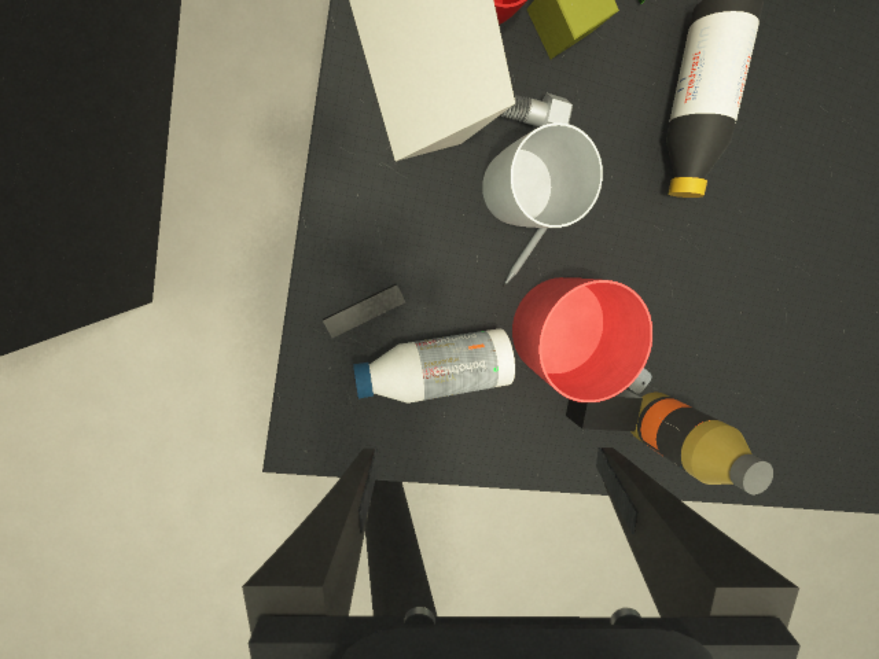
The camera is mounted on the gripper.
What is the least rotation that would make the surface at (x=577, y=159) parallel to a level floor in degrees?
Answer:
88
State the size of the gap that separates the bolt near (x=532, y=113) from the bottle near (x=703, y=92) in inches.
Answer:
4.1
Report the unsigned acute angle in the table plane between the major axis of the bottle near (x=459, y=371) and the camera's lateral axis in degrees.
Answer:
6
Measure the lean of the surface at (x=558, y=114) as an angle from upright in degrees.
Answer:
89
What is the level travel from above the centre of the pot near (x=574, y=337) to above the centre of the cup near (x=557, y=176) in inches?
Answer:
5.6
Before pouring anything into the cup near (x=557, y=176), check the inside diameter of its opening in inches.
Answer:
2.8
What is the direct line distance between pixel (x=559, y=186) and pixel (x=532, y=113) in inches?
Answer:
2.6
